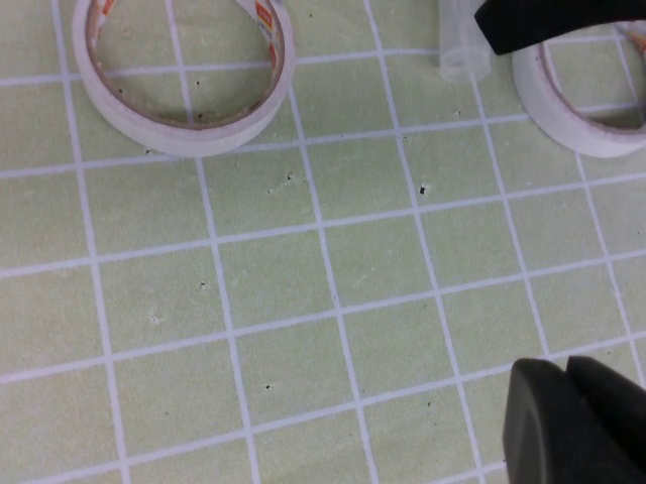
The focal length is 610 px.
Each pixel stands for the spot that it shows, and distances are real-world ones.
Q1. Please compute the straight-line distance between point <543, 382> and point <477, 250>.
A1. 21.4 cm

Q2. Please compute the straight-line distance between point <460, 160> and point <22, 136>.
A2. 20.7 cm

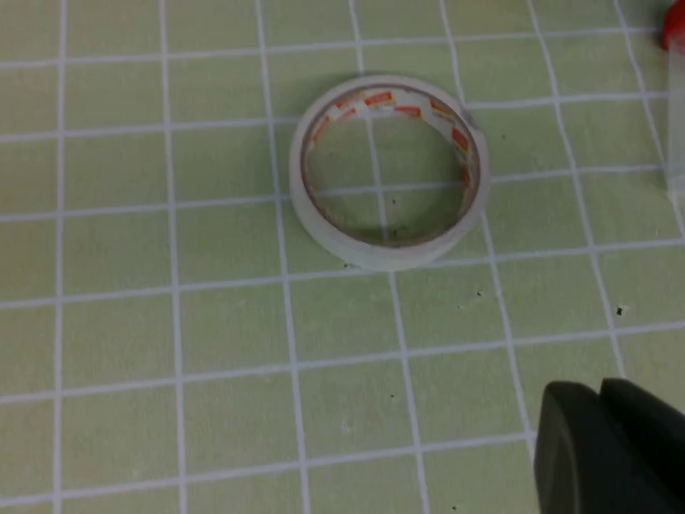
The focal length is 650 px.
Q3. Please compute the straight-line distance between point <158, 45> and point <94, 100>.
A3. 4.6 cm

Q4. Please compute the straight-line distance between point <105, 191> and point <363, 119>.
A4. 13.4 cm

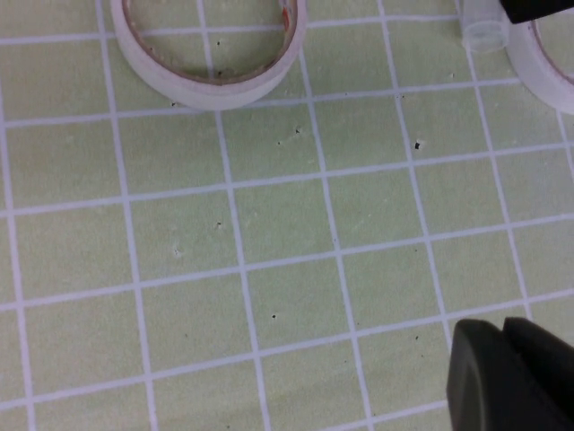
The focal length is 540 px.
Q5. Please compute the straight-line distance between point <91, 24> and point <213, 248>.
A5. 12.9 cm

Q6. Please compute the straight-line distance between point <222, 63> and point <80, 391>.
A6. 17.4 cm

